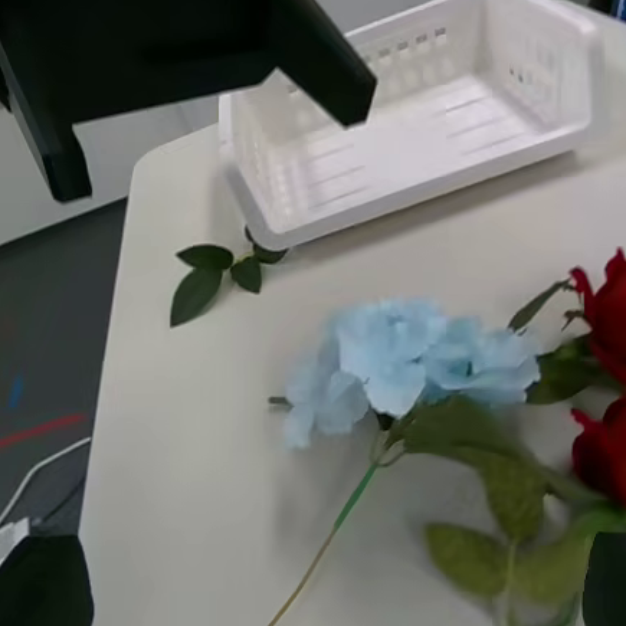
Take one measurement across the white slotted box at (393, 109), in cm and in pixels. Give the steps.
Actual size ≈ 36.4 cm
Opposite edges: (224, 169), (599, 37)
Apparent size = sqrt((599 - 224)^2 + (169 - 37)^2) = 398 px
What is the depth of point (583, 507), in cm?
30.2
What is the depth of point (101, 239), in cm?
239.4
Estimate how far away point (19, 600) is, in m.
0.080
